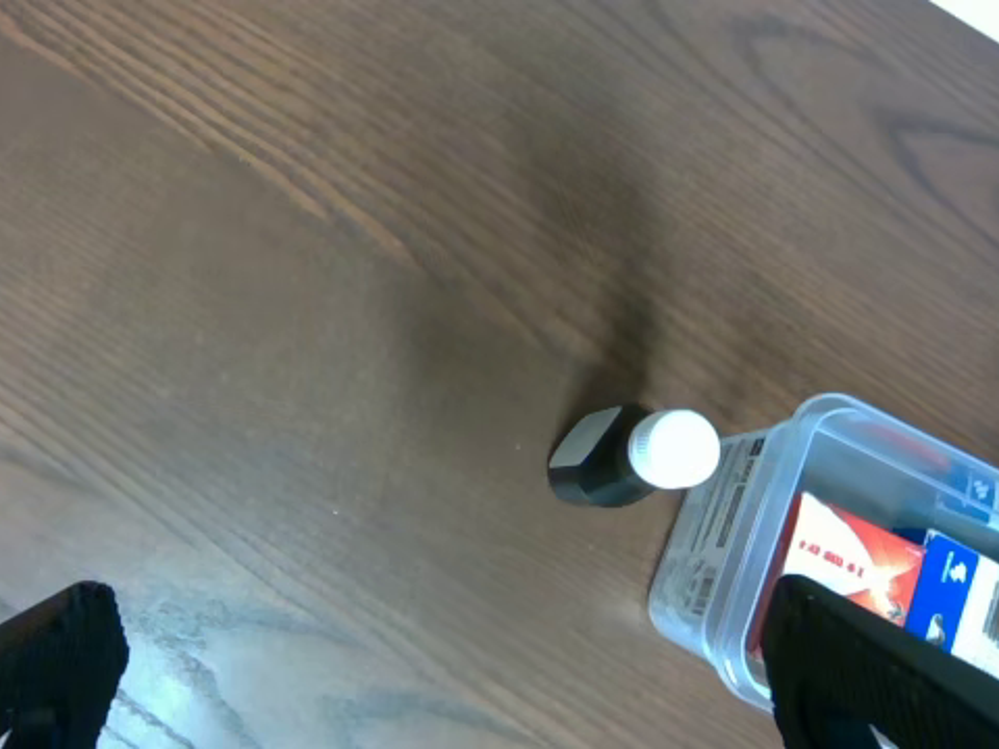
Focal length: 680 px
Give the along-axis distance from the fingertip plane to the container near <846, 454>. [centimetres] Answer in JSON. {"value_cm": 19.9}
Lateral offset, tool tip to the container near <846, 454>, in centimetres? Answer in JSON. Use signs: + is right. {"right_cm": 19.8}
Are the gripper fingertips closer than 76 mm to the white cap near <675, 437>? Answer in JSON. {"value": false}
